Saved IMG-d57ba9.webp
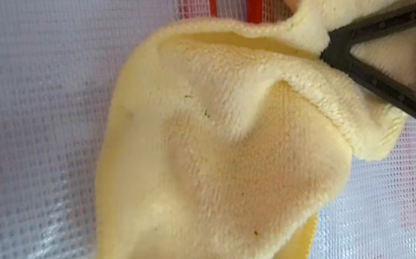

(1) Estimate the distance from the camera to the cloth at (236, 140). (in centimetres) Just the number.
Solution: 14.7
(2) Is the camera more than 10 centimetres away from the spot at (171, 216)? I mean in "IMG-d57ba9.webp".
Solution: Yep.
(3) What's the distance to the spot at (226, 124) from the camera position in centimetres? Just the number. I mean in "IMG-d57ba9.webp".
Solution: 14.5
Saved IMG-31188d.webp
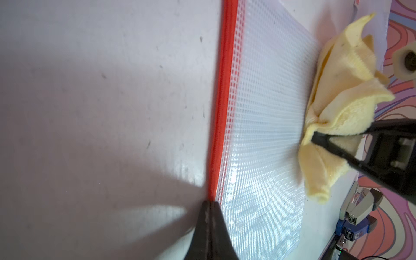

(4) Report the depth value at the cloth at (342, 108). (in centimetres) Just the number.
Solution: 12.9
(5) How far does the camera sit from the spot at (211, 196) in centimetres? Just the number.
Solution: 9.7
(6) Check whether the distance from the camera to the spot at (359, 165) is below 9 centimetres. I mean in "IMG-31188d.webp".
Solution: Nope.
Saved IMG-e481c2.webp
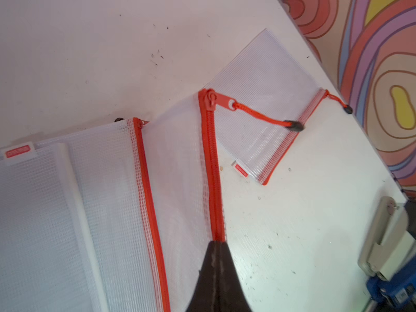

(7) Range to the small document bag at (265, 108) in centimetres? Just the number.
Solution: 31.3
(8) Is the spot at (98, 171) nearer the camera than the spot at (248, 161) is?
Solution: Yep.
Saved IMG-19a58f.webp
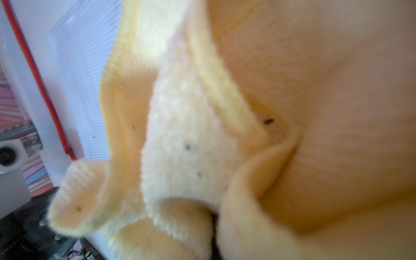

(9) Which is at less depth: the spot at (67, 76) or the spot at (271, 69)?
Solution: spot at (271, 69)
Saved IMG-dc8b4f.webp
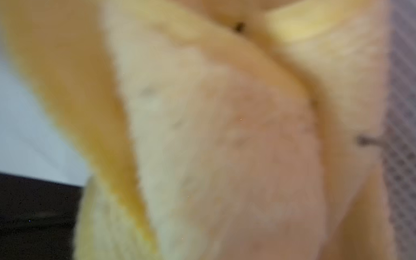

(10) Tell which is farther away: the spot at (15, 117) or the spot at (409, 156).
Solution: spot at (15, 117)
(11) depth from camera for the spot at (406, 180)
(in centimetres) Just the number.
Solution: 7.8
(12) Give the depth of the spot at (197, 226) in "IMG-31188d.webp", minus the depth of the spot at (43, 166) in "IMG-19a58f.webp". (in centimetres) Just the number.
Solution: -43.3
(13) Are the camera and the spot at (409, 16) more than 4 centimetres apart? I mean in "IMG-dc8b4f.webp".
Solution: Yep.
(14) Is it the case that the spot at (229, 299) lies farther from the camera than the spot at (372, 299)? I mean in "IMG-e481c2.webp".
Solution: Nope.
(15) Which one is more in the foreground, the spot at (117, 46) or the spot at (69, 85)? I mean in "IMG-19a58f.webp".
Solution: spot at (117, 46)
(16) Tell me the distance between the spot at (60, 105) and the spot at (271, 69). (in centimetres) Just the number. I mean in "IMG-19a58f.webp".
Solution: 28.7
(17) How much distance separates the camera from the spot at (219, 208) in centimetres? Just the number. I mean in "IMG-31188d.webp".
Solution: 8.5
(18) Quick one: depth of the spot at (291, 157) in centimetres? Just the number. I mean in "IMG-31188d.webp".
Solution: 15.7
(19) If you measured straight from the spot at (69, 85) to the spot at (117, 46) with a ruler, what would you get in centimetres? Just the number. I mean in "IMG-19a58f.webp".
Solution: 13.7
